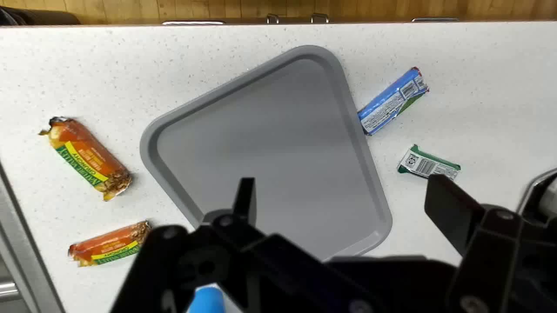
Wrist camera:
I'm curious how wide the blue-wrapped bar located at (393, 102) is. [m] roughly 0.045 m
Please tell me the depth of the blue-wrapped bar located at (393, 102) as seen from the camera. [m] roughly 0.485 m
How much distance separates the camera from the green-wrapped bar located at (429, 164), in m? roughly 0.554 m
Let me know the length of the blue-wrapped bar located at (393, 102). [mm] roughly 116 mm
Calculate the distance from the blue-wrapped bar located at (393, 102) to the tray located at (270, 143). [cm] roughly 19.8 cm
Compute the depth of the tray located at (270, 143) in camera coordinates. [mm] roughly 484 mm
